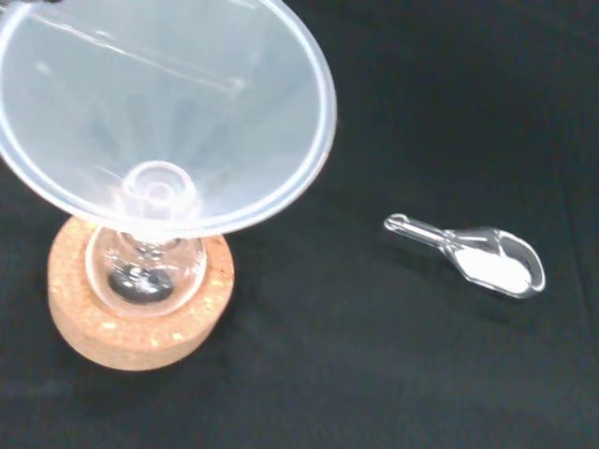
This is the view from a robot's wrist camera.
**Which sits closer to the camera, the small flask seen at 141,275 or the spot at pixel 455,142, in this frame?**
The small flask seen at 141,275

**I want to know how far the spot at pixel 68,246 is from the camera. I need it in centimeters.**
Around 23.9 cm

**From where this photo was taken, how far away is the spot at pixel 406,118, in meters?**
Around 0.410 m

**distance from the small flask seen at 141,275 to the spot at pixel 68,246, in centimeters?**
Around 3.3 cm

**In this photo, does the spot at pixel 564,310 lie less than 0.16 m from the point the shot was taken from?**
No

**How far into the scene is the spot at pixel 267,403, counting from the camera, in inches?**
Around 10.6 in

